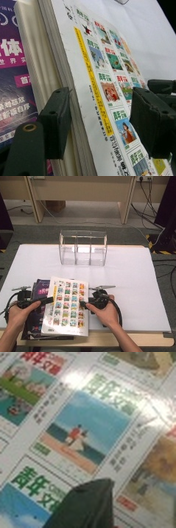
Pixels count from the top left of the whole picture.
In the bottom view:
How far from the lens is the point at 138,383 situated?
0.377 ft

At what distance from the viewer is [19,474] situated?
123 mm

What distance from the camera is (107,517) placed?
84mm

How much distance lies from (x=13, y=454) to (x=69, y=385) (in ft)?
0.090

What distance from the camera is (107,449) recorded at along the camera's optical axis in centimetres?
10.9

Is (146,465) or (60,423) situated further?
(60,423)

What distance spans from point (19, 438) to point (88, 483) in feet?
0.151

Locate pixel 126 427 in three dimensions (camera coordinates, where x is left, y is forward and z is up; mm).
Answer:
(-11, 110, 3)

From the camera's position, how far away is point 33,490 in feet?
0.382

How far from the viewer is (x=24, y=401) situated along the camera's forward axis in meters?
0.138

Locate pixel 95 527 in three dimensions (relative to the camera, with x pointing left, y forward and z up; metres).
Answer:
(-0.001, 0.075, -0.016)

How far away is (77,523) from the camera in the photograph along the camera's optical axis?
2.89 inches

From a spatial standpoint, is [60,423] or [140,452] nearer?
[140,452]

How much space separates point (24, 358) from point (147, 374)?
5.2 centimetres

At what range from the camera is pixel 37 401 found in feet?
0.442

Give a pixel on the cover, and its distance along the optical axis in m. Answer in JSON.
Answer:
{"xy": [89, 401], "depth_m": 0.122}
